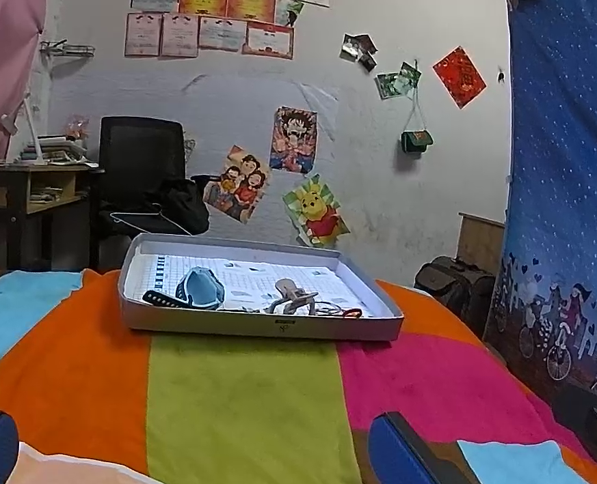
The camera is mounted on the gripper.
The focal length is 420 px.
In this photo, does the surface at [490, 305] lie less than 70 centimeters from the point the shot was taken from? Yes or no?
no
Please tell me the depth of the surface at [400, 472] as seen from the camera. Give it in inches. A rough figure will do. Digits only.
3
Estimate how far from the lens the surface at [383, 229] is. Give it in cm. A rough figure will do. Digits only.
258
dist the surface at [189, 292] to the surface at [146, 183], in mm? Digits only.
1706
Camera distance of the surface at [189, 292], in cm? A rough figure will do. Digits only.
48
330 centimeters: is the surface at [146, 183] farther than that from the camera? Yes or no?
no
